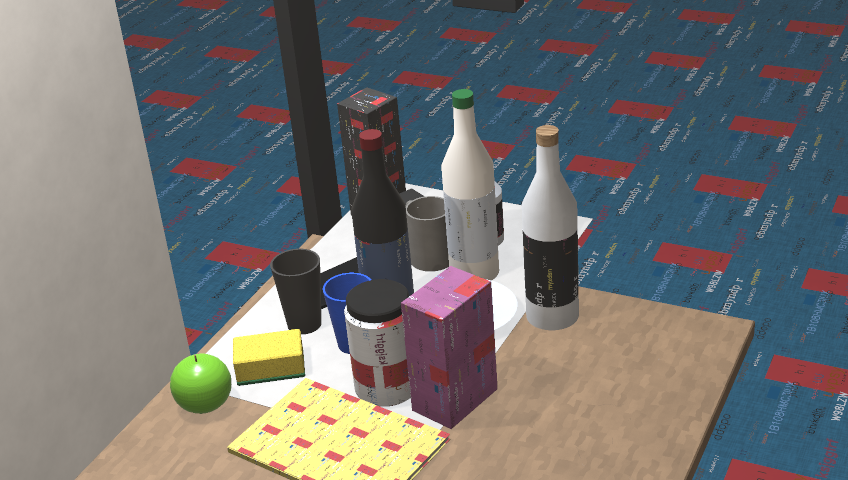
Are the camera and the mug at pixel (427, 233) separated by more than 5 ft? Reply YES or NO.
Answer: YES
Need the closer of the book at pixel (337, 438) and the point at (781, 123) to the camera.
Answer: Of the book at pixel (337, 438) and the point at (781, 123), the camera is closer to the book at pixel (337, 438).
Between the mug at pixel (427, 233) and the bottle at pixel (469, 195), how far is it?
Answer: Measured in 3D, the distance from the bottle at pixel (469, 195) to the mug at pixel (427, 233) is 0.4 ft.
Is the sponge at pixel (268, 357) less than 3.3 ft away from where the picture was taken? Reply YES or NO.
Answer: NO
